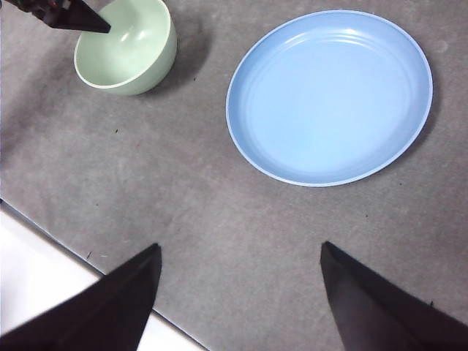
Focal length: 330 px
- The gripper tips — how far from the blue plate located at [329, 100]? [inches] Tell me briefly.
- approx 10.7 inches
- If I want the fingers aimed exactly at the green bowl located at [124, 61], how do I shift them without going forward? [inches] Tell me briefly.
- The move is 6.3 inches to the left and 2.0 inches up.
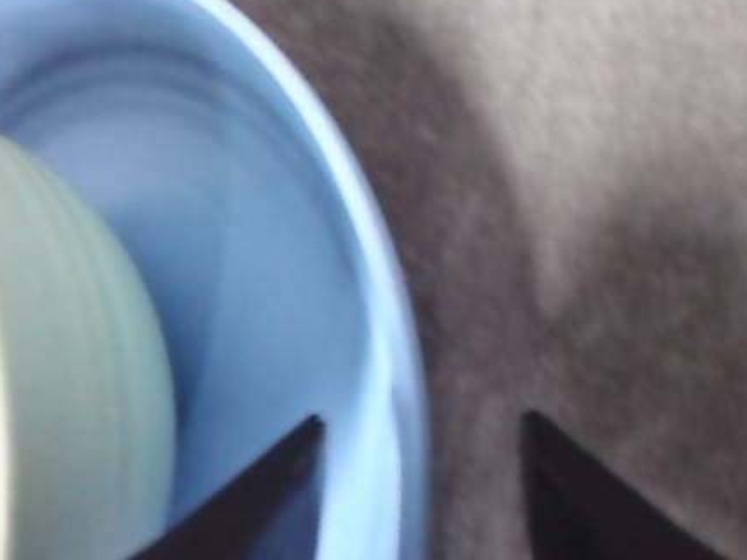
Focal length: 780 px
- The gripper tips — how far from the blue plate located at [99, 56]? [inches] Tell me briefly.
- approx 4.7 inches
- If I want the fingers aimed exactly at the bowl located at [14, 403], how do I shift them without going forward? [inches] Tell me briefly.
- The move is 2.1 inches to the left and 0.6 inches up.
